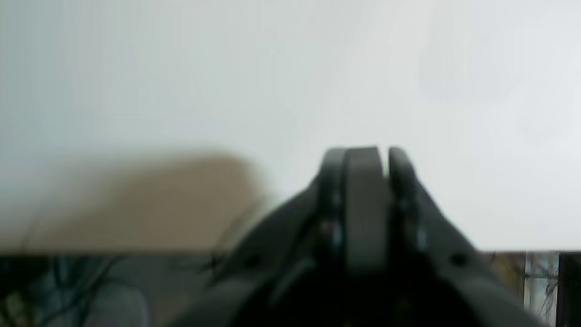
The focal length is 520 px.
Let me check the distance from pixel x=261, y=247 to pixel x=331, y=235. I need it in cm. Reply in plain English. Roughly 1.3 cm.
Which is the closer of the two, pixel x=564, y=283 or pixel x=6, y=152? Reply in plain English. Pixel x=6, y=152 is nearer the lens.
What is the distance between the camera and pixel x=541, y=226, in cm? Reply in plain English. I'd say 14.5 cm.
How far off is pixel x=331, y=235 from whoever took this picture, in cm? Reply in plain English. About 9.3 cm from the camera.
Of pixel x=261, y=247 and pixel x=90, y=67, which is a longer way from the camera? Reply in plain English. Farther: pixel x=90, y=67
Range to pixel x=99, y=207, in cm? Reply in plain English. It's roughly 15.3 cm from the lens.
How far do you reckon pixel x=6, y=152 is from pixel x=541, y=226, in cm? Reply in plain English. Looks like 15.4 cm.
